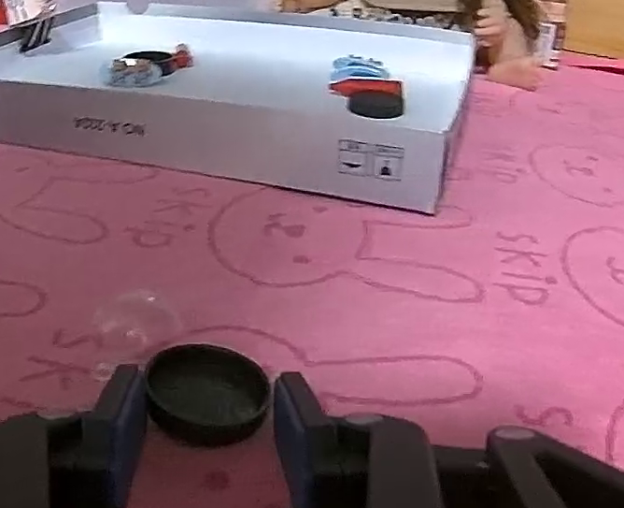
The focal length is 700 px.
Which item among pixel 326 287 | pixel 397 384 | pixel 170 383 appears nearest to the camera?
pixel 170 383

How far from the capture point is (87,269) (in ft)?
0.767

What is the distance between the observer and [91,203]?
0.905ft

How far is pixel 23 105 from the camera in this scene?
1.031 feet

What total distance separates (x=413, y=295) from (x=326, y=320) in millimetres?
34

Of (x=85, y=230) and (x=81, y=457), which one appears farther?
(x=85, y=230)

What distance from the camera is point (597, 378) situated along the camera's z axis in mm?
200

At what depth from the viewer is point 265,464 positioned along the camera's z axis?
16.3 cm

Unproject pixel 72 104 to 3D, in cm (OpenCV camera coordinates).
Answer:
(-11.1, -7.0, 30.7)

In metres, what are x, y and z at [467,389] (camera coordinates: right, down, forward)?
(0.045, 0.039, 0.195)

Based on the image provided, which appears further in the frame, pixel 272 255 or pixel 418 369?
pixel 272 255

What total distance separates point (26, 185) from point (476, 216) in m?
0.196

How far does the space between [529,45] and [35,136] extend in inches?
14.94

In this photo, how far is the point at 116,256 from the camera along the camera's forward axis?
9.51 inches

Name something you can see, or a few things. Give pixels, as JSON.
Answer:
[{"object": "clear dome", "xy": [134, 320]}]

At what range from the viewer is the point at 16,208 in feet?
0.885

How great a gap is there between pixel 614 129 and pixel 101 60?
0.356m

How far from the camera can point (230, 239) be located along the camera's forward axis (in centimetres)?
25.8
